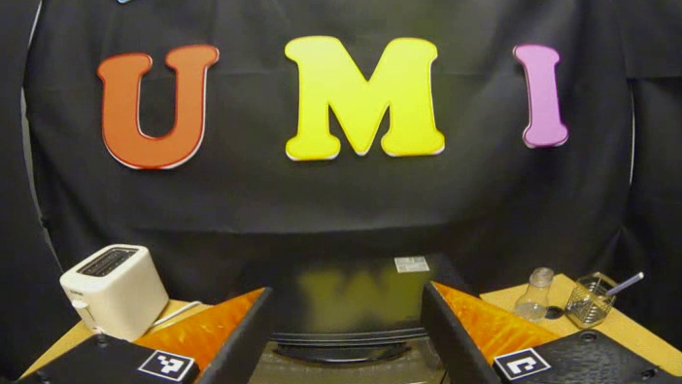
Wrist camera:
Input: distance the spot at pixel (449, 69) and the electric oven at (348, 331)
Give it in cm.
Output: roughly 59.8 cm
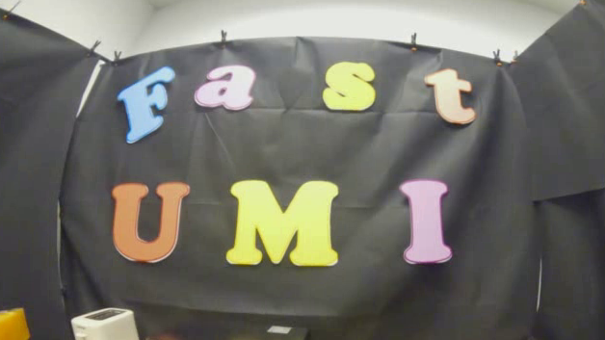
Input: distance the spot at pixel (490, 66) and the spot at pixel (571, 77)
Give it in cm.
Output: roughly 43.8 cm
